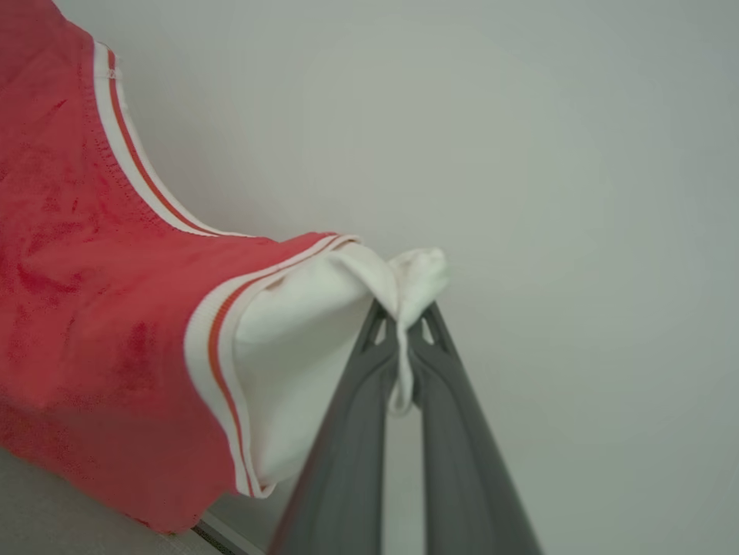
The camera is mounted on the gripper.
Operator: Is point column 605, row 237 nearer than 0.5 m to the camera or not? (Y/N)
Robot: Y
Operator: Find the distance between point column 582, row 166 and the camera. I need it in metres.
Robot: 0.239 m
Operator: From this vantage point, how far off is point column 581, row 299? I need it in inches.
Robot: 10.7 in
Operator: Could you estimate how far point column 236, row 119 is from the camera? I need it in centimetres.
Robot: 30.6 cm
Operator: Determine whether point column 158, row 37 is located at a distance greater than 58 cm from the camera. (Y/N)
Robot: N
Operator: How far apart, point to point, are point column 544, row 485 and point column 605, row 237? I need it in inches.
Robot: 9.6 in
